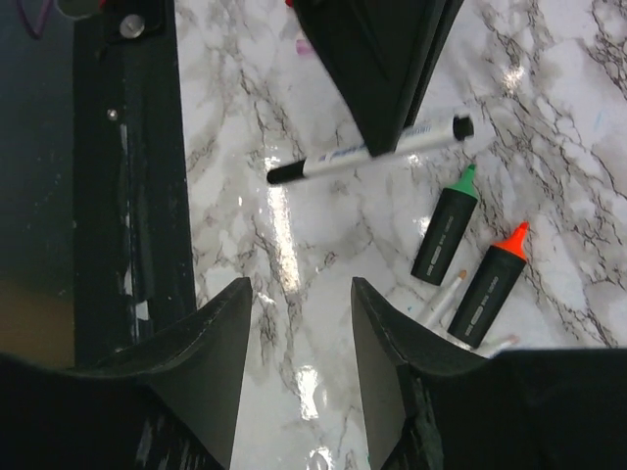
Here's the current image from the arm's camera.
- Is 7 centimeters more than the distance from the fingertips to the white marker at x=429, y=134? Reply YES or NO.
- NO
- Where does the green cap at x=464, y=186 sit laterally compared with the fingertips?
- 12.1 centimeters right
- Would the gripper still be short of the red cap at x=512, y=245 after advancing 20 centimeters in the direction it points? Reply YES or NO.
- NO
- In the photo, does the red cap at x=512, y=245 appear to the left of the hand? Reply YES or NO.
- NO
